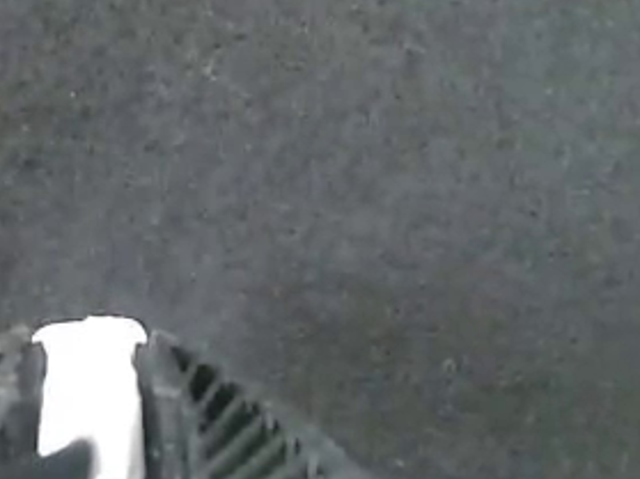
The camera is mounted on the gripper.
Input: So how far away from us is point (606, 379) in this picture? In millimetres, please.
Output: 188 mm
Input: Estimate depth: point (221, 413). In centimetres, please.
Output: 12.1 cm
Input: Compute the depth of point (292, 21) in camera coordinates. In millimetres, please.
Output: 190 mm
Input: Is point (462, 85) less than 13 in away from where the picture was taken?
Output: Yep
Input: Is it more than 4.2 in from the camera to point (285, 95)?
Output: Yep
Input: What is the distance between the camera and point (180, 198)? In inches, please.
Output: 7.2 in
